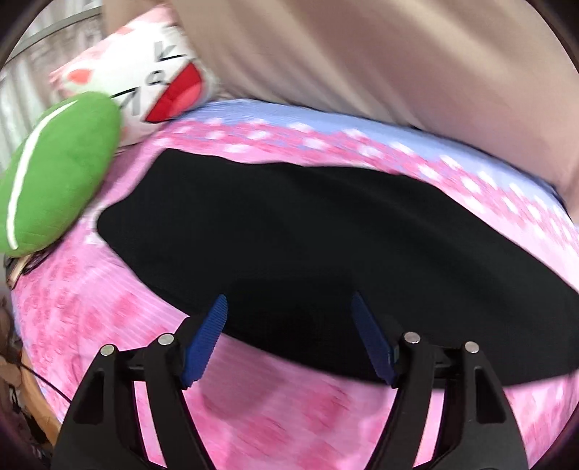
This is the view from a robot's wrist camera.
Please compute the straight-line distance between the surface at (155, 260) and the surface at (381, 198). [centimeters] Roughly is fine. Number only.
24
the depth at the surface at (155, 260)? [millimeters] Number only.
186
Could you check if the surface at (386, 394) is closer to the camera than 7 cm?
no
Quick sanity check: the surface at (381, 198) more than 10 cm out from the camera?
yes
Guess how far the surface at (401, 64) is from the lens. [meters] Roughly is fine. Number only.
0.24
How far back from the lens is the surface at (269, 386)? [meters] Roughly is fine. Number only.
0.13
